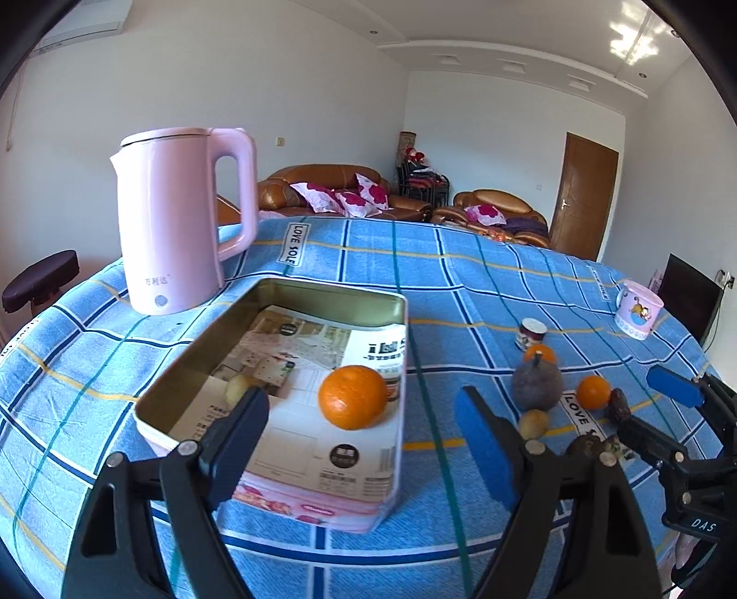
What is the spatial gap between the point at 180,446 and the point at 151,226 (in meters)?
0.278

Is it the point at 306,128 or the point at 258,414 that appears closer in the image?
the point at 258,414

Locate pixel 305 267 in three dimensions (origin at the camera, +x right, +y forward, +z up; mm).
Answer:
(-77, 388, 66)

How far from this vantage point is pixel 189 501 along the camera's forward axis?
47 mm

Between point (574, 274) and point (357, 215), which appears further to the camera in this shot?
point (357, 215)

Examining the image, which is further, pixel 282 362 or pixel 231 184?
pixel 231 184

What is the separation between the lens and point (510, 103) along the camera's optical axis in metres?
2.852

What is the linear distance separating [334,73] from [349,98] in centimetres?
43.1

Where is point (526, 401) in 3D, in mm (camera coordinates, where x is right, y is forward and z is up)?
(134, 191, -69)

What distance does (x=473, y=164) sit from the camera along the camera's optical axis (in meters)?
3.580

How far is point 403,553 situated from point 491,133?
4640 mm

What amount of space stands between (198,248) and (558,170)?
4.535 m

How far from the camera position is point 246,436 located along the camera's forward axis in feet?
0.280

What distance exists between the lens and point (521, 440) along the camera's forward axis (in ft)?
0.234

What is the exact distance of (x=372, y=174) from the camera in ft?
10.655

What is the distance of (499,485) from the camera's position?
0.208 feet

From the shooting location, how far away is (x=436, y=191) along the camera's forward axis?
11.986 ft

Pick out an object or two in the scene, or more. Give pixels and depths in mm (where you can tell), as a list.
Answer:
- pink kettle (180, 220): 254 mm
- tabletop (484, 276): 404 mm
- small pale fruit (237, 387)
- open tin (277, 383): 213 mm
